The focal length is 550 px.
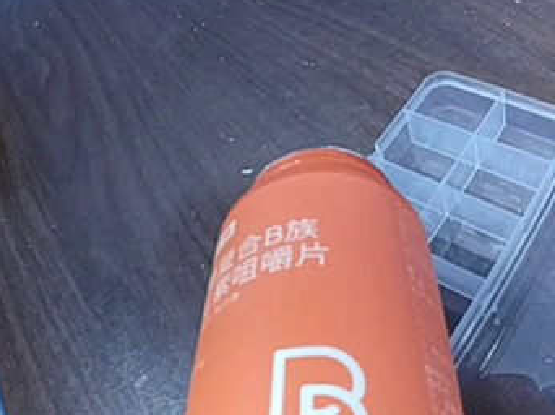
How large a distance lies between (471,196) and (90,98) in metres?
0.244

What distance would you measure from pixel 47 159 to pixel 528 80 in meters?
0.261

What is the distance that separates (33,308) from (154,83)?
144mm

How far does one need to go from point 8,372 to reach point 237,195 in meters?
0.136

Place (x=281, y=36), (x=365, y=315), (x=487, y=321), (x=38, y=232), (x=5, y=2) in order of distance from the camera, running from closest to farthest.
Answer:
(x=365, y=315), (x=487, y=321), (x=38, y=232), (x=281, y=36), (x=5, y=2)

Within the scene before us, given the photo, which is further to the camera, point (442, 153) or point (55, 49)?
point (55, 49)

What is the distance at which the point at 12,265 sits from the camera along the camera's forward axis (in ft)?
0.873

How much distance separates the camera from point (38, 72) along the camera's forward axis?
1.240ft

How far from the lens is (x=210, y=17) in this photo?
1.088 ft

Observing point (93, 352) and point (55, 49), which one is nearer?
point (93, 352)

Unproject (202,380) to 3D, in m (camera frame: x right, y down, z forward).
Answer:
(-0.013, 0.029, 0.091)

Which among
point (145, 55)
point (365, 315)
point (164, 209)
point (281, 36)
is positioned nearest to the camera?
point (365, 315)

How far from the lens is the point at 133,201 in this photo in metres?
0.259

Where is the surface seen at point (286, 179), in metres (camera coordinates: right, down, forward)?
(0.002, -0.006, 0.121)

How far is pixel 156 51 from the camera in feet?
1.083

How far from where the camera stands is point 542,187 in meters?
0.168

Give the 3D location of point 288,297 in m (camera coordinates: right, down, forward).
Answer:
(0.002, 0.015, 0.092)

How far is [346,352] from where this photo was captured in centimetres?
8.1

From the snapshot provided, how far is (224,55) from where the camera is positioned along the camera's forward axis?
301mm

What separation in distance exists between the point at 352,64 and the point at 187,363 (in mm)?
159

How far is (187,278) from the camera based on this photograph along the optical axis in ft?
0.729

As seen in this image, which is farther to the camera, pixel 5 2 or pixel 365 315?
pixel 5 2

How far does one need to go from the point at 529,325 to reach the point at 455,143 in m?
0.071
